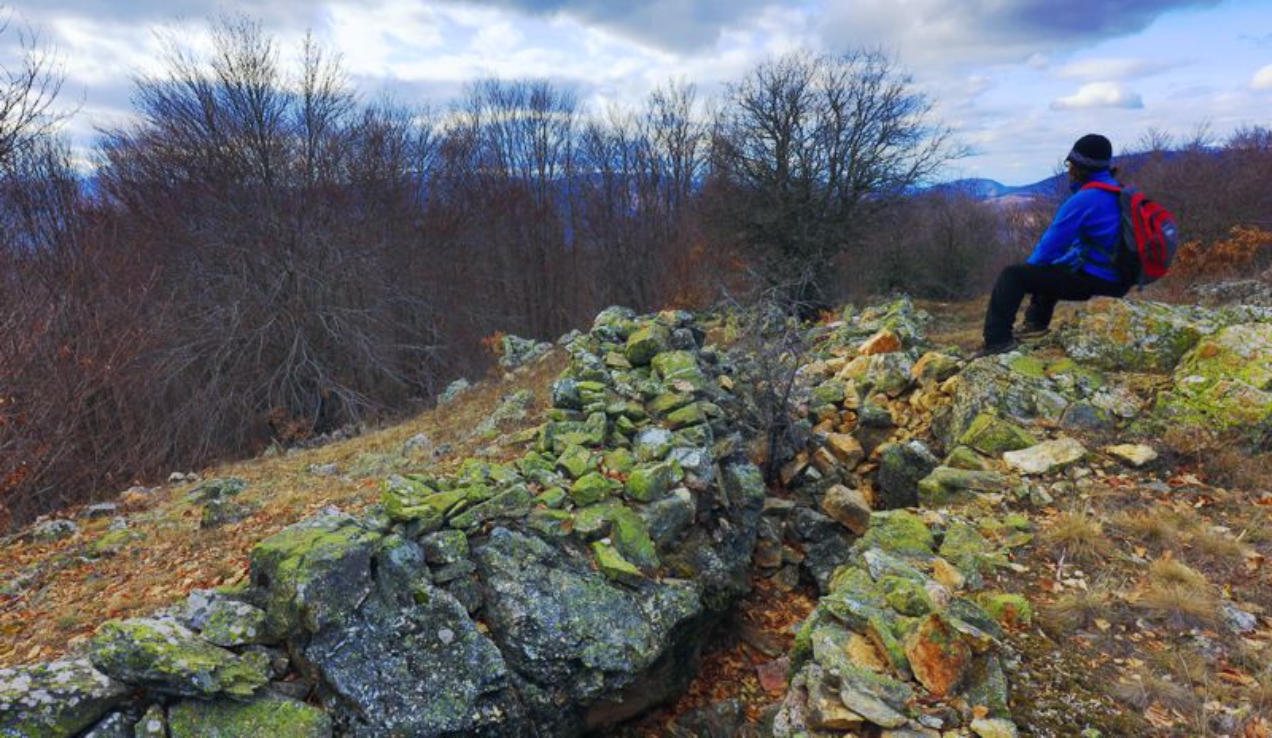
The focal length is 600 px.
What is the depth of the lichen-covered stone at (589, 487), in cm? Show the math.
Edge pixels: (571, 498), (612, 481)
Real span: about 33.9 cm
Apparent span = sqrt((612 - 571)^2 + (498 - 481)^2) = 44 px
Distance from the camera = focal length * real span / apparent span = 600 * 33.9 / 44 = 462.3 cm
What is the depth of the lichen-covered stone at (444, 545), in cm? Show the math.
Edge pixels: (419, 544), (469, 544)
Real span: about 32.5 cm
Apparent span = 469 - 419 = 50 px
Distance from the camera = focal length * real span / apparent span = 600 * 32.5 / 50 = 390.0 cm
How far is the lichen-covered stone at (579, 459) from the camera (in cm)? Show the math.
Edge pixels: (568, 445), (594, 469)
Real span: about 29.9 cm
Apparent span = sqrt((594 - 568)^2 + (469 - 445)^2) = 35 px
Distance from the camera = focal length * real span / apparent span = 600 * 29.9 / 35 = 512.6 cm
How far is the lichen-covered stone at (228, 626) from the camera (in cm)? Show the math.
Edge pixels: (199, 629), (266, 629)
Real span: about 36.2 cm
Apparent span = 266 - 199 = 67 px
Distance from the camera = focal length * real span / apparent span = 600 * 36.2 / 67 = 324.2 cm
